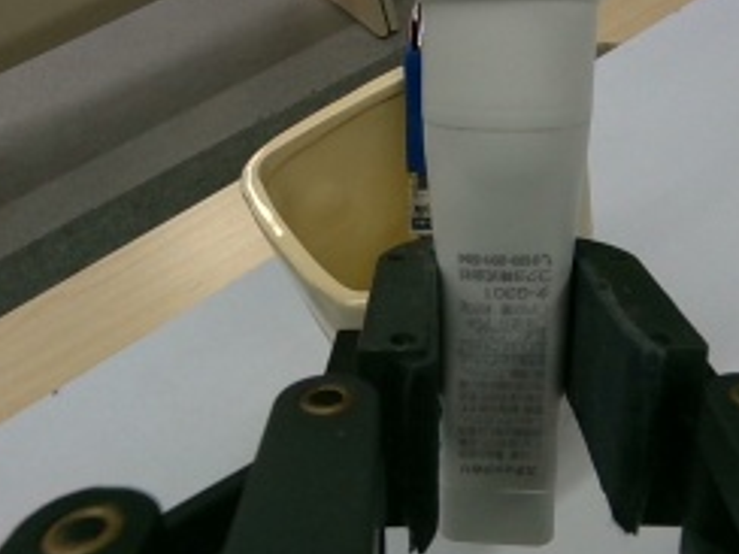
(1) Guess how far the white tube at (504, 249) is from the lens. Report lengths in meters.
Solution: 0.090 m
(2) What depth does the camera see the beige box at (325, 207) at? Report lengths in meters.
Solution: 0.231 m
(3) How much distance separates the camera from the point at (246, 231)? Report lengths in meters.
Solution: 0.397 m
